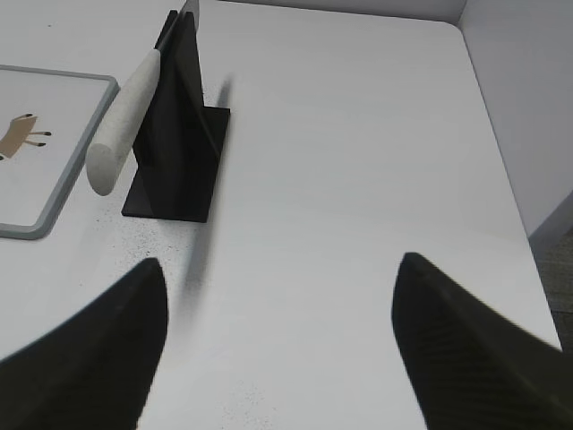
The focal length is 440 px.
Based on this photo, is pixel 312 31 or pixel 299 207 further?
pixel 312 31

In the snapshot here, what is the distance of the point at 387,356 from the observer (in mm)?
344

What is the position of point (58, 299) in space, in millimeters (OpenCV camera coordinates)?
(-184, 81, 355)

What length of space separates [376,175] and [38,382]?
16.22 inches

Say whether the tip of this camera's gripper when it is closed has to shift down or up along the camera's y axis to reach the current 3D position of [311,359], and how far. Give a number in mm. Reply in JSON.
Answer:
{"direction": "down", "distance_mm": 98}

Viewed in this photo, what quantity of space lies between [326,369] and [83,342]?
0.286 m

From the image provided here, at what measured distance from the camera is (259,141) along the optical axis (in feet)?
1.554

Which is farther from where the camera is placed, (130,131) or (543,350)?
(130,131)

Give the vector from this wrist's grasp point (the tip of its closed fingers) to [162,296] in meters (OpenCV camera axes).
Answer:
(-0.031, 0.000, -0.009)

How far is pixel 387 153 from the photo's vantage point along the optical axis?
47.3 cm

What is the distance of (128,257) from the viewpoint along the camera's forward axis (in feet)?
1.252

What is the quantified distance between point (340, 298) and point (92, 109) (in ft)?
1.089

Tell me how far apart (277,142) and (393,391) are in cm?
26.6

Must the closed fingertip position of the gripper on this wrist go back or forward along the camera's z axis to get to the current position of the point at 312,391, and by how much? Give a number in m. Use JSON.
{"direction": "forward", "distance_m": 0.204}

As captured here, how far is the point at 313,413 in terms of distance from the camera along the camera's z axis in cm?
31.6

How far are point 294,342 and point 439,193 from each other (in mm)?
213

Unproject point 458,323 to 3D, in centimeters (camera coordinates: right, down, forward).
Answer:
(3.2, 2.4, 8.4)

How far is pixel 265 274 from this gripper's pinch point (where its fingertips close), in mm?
262

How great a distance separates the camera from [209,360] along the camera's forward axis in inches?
13.13

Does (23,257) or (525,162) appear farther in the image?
(525,162)

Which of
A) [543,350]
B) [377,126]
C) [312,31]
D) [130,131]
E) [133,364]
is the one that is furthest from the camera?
[312,31]

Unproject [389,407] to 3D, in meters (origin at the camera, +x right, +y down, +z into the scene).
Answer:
(0.073, 0.152, 0.323)

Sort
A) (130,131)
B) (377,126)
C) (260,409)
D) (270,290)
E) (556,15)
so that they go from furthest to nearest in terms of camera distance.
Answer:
1. (377,126)
2. (556,15)
3. (270,290)
4. (260,409)
5. (130,131)

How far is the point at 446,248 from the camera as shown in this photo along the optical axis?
1.334 feet

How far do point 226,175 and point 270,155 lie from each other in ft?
0.175

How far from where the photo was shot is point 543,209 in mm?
402

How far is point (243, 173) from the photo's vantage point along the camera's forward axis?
0.445m
